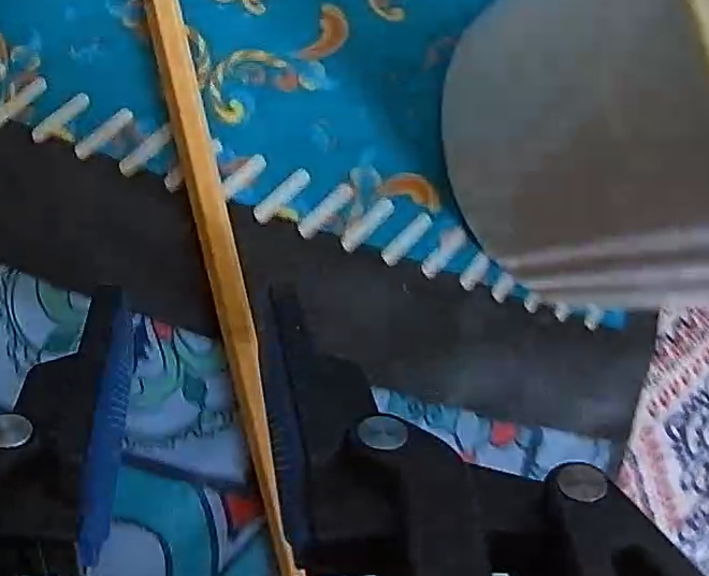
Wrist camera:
Depth estimate for the surface at <133, 481>, please. No need to be exact.
13 cm.
What distance is the surface at <183, 120> from the camera at? No need to be exact.
13 cm.
How far back from the lens is the surface at <518, 332>? No need to be exact.
16 cm.
Depth of the surface at <142, 339> from the viewer? No need to be exact.
13 cm.
